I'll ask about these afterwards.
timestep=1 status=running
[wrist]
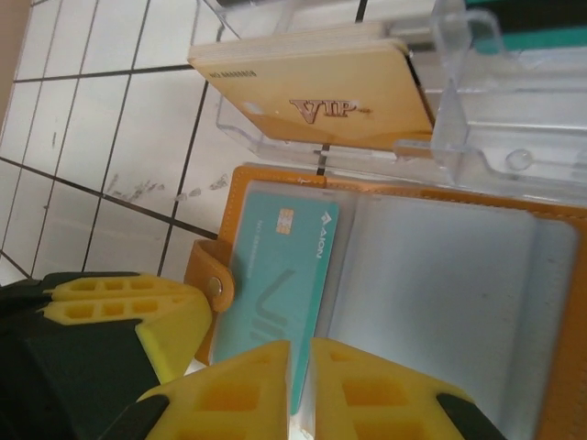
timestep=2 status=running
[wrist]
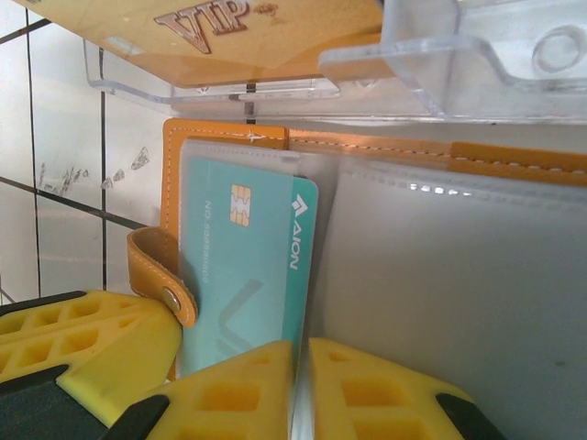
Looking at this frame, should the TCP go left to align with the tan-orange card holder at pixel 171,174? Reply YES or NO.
YES

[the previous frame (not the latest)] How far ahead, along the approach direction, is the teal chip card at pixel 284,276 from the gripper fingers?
6.1 cm

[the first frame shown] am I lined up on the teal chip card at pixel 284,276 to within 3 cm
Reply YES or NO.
YES

